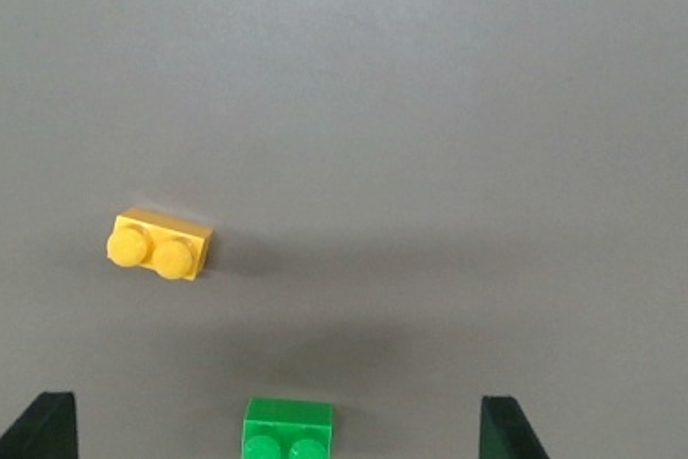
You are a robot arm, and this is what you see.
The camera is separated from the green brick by 48.0 centimetres.
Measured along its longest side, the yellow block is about 6.4 centimetres.
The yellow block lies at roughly 46.8 centimetres from the camera.
